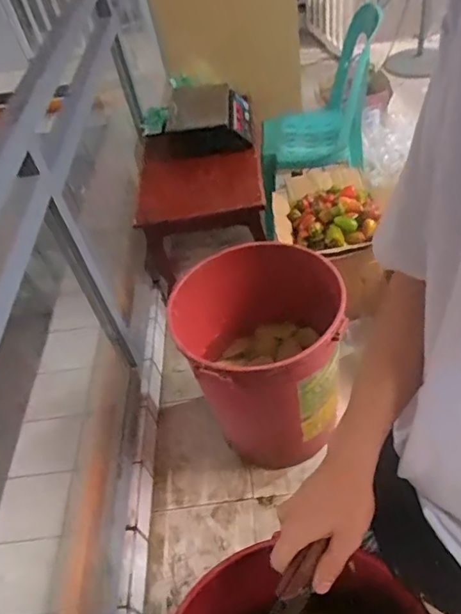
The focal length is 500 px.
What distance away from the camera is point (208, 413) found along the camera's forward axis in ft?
5.681

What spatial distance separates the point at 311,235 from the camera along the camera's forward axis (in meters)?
1.702

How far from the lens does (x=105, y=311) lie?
1.653m

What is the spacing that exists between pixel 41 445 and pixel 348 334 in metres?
1.054

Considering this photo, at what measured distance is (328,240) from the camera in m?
1.674

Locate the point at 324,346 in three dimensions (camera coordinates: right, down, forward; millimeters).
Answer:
(219, 95, 1133)

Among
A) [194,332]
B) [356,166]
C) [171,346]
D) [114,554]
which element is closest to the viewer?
[114,554]

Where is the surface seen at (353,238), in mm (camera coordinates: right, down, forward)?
(413, -221, 1680)

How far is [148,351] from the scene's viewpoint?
1.771 meters

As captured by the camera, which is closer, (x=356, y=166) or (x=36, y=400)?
(x=36, y=400)

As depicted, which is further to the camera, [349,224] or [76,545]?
[349,224]

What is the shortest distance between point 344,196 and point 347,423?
1436 mm

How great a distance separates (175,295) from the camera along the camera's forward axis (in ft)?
4.526

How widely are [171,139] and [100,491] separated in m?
1.225

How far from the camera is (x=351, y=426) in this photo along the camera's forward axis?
435 mm

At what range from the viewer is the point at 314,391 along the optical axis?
122.8cm

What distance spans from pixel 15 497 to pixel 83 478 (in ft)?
0.613

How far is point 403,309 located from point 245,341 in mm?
605

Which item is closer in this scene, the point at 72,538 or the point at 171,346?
the point at 72,538

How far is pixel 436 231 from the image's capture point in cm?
35.5

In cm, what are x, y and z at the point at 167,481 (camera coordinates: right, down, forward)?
(-19.8, 54.8, 152.1)

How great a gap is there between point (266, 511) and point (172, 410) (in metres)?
0.498

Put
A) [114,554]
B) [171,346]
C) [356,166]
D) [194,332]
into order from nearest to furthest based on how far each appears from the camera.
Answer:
[114,554] → [194,332] → [171,346] → [356,166]
